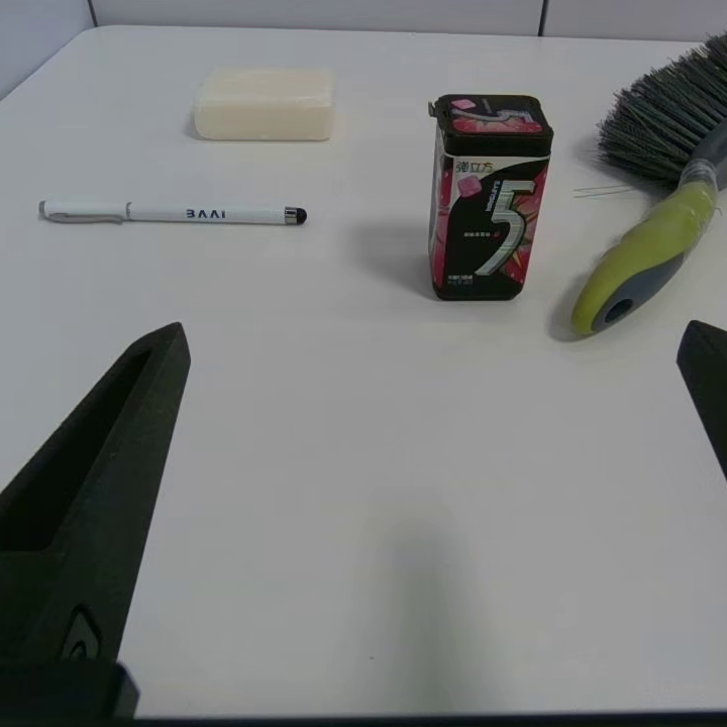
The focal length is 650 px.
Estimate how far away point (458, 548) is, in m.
0.20
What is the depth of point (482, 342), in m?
0.28
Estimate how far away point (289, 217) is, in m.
0.34
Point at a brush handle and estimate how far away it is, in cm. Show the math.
Position in the image: (637, 269)
Endpoints: (626, 233), (672, 276)
Size in the image = √((672 − 626)² + (276 − 233)²) = 63 px
Actual size ≈ 2.8 cm
Depth = focal length × actual size ÷ size in the image = 650 × 2.8 ÷ 63 = 28.9 cm
